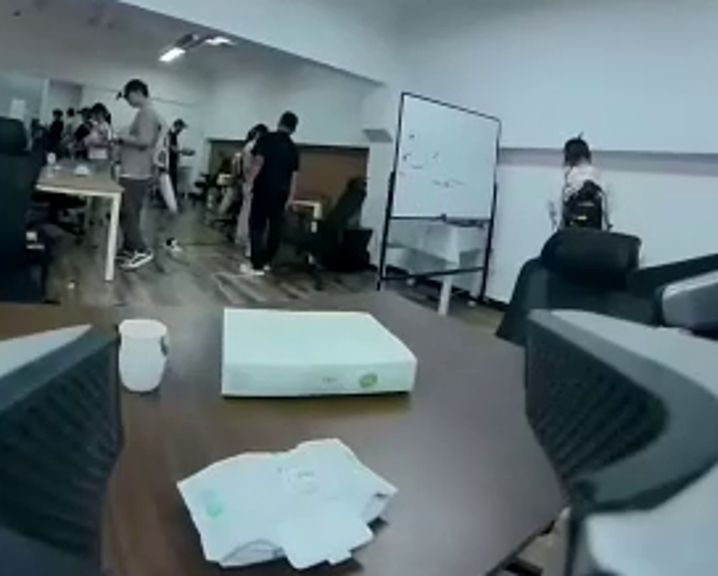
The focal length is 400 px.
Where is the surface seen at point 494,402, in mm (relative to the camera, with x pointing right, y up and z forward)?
(239, -212, 742)

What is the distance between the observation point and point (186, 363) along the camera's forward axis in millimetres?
705

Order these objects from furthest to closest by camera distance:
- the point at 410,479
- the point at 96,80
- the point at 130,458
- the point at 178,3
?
the point at 96,80 > the point at 178,3 > the point at 410,479 > the point at 130,458

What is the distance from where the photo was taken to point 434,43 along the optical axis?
140.99 inches

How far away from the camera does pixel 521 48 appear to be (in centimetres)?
300.9

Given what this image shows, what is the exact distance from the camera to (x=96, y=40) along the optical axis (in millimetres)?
3509

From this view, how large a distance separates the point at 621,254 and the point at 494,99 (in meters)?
2.714

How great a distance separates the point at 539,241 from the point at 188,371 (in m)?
3.253

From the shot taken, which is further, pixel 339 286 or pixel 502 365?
pixel 339 286

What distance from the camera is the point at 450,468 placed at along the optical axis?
563mm

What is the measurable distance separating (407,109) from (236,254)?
2537 millimetres

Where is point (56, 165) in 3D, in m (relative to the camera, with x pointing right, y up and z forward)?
(-2.745, 0.916, 2.920)

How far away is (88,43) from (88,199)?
77.06 inches

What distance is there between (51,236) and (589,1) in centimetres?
419.5

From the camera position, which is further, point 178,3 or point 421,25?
point 421,25

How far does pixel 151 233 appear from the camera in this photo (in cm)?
437.0

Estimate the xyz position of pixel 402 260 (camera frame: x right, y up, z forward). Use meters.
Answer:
(0.436, 0.266, 4.072)

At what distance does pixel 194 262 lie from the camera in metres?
3.700

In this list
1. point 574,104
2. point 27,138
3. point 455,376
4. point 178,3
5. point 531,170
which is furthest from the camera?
point 531,170

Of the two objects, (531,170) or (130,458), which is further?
(531,170)

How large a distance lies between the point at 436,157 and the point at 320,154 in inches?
88.51

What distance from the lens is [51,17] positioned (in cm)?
310.1

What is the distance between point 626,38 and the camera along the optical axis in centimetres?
240.5
